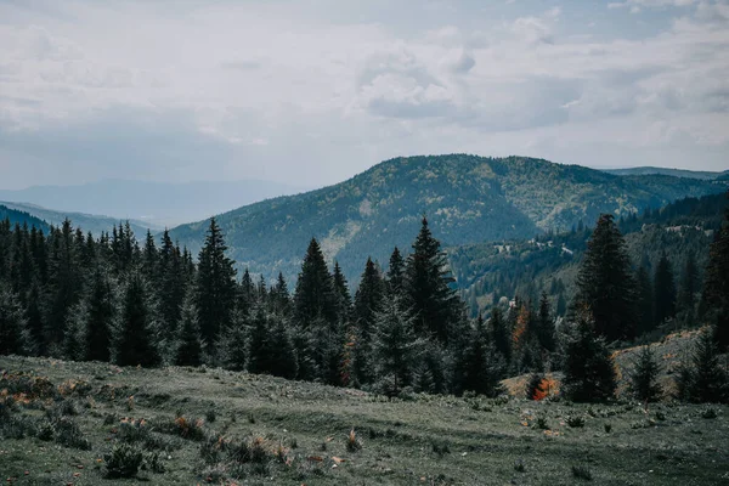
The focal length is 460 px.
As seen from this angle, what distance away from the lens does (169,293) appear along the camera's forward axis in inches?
2477

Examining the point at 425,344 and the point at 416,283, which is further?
the point at 416,283

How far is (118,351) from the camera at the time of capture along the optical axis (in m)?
31.1

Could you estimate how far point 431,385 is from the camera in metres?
31.6

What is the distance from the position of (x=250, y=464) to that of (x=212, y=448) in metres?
1.42

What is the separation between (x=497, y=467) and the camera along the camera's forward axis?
13.6m

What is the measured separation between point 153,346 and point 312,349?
599 inches

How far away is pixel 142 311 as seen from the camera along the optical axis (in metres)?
32.3

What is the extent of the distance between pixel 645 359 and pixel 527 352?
43.1 meters

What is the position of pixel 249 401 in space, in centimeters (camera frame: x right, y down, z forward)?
(-510, 705, 2062)

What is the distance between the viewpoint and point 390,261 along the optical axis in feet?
191

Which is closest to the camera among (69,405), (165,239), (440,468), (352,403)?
(440,468)

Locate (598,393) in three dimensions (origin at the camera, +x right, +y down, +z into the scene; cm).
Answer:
(1244, 798, 2467)

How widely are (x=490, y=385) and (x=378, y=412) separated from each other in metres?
15.4

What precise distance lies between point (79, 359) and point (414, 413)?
107 ft

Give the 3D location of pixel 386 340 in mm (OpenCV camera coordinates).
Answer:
(1411, 6140, 29125)

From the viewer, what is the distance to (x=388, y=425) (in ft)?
55.8

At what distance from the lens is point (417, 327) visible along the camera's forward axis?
42.4m

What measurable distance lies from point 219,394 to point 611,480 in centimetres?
1649

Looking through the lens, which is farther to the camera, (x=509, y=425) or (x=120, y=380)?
(x=120, y=380)

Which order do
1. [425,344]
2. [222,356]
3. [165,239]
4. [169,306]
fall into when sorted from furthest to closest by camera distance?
1. [165,239]
2. [169,306]
3. [222,356]
4. [425,344]

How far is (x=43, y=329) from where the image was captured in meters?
64.2

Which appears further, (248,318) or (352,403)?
(248,318)
